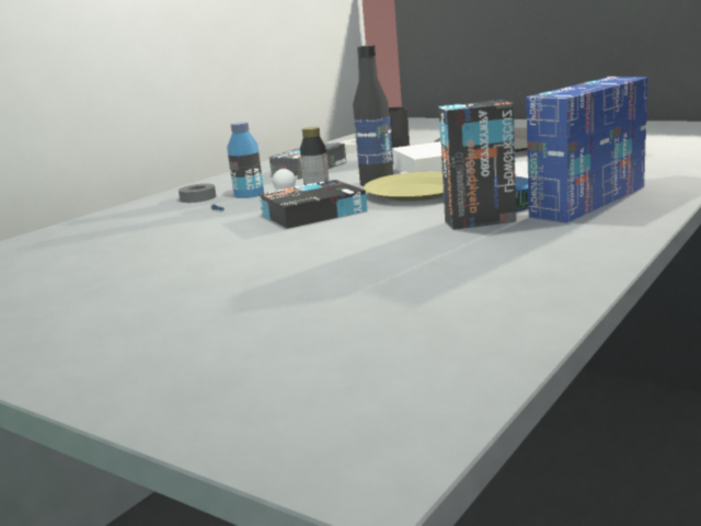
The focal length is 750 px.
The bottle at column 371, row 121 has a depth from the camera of 124.8 centimeters.
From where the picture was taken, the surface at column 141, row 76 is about 149.0 centimeters away.
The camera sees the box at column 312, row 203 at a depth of 109.0 centimeters.
